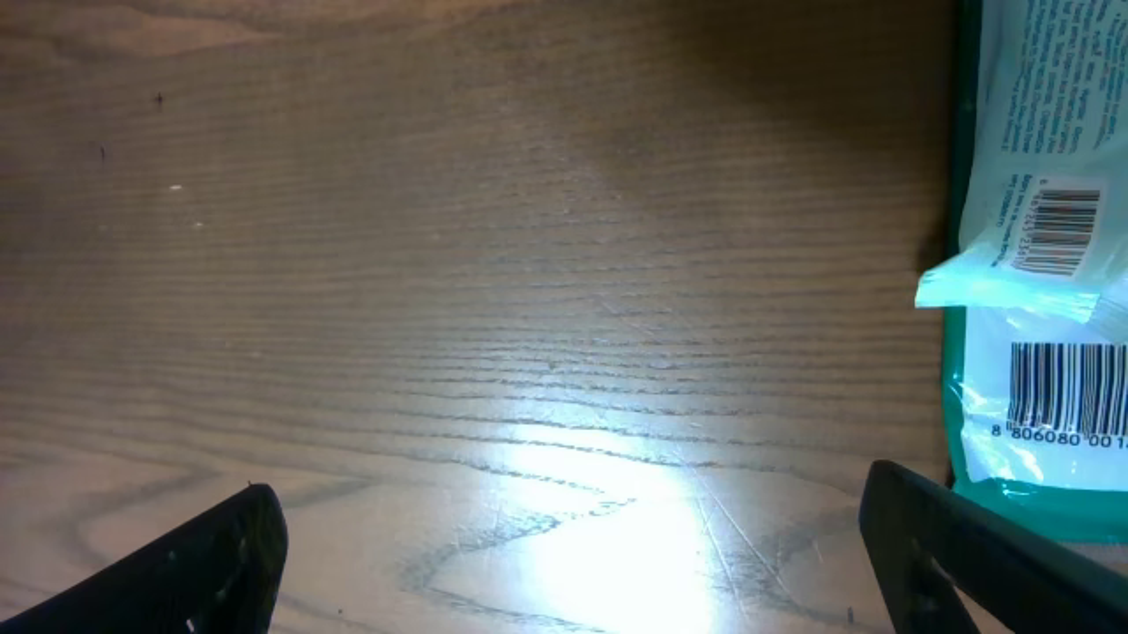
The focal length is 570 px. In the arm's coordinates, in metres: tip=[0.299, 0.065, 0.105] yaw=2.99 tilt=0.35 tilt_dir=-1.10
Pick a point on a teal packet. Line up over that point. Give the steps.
Teal packet: pixel (1035, 367)
Where the gripper would land: (627, 365)
Offset right in the image ≈ 0.123 m
Offset up in the image ≈ 0.009 m
Image right, in the arm's axes = (cos(yaw), sin(yaw)) = (cos(2.99), sin(2.99)) = (-0.989, 0.151)
Image up, in the arm's axes = (-sin(yaw), cos(yaw)) = (-0.151, -0.989)
Move = offset right * image right + offset up * image up = 0.123 * (-0.989, 0.151) + 0.009 * (-0.151, -0.989) = (-0.123, 0.010) m
Target = tip + move = (0.299, 0.065) + (-0.123, 0.010) = (0.176, 0.075) m
Length of the move = sqrt((-0.123)^2 + 0.010^2) = 0.123 m
Lined up before the move (within 0.02 m)? 0.123 >= 0.02, so no
